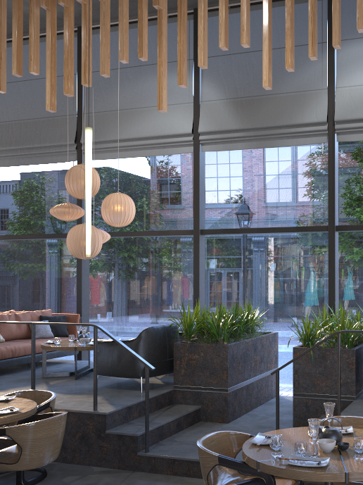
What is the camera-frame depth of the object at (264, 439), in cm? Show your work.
Opposite edges: (249, 439), (282, 441)
Physical size across the view ≈ 21.7 cm
Apparent size = √((282 − 249)² + (441 − 439)²) = 33 px
Focal length ≈ 620 px
Distance from the camera = focal length × physical size ÷ apparent size = 620 × 21.7 ÷ 33 = 407.7 cm
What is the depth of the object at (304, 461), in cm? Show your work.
Opposite edges: (280, 461), (329, 462)
Physical size across the view ≈ 28.4 cm
Apparent size = √((329 − 280)² + (462 − 461)²) = 49 px
Distance from the camera = focal length × physical size ÷ apparent size = 620 × 28.4 ÷ 49 = 359.3 cm
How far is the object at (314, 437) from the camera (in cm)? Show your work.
Opposite edges: (313, 418), (313, 455)
Physical size across the view ≈ 22.4 cm
Apparent size = 455 − 418 = 37 px
Distance from the camera = focal length × physical size ÷ apparent size = 620 × 22.4 ÷ 37 = 375.4 cm
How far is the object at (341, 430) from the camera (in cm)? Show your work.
Opposite edges: (319, 429), (353, 428)
Physical size across the view ≈ 23.9 cm
Apparent size = √((353 − 319)² + (429 − 428)²) = 34 px
Distance from the camera = focal length × physical size ÷ apparent size = 620 × 23.9 ÷ 34 = 435.8 cm
